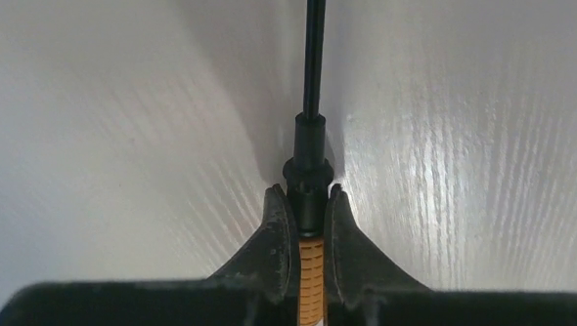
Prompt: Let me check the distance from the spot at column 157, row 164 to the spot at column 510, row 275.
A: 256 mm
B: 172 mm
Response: B

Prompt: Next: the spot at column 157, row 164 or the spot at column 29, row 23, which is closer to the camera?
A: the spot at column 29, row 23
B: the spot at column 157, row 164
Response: A

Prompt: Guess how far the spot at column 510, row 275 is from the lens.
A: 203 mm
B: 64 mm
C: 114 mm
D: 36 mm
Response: A

